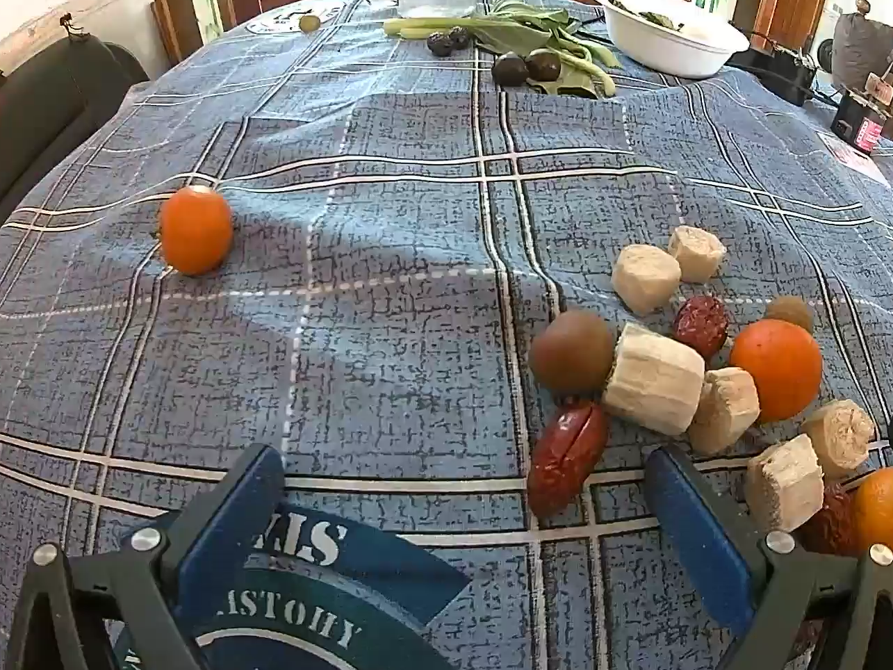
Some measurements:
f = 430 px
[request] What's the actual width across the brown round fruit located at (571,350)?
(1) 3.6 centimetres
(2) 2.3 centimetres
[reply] 2
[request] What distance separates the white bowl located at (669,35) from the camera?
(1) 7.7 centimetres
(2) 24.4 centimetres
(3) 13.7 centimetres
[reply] 2
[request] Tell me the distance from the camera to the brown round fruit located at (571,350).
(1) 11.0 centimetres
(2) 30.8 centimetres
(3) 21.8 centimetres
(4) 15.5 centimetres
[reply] 1
